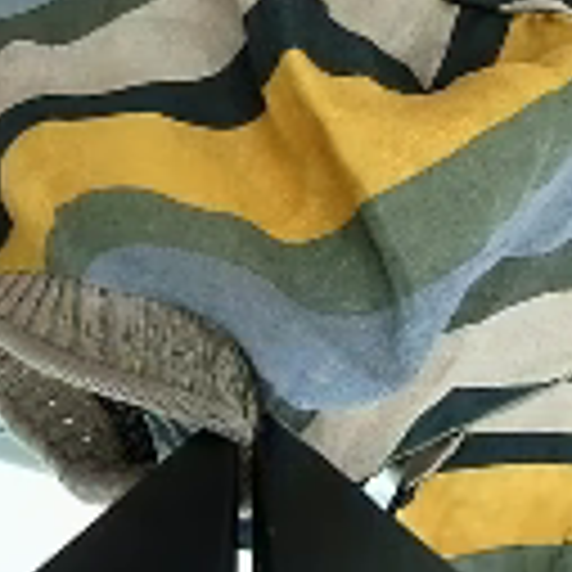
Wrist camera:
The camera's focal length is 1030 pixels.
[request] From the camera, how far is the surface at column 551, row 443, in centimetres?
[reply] 36.2 centimetres
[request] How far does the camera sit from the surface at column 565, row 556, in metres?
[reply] 0.374 metres
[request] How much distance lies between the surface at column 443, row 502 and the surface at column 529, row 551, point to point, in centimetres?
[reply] 3.6 centimetres
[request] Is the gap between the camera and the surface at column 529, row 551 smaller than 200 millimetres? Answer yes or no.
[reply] no
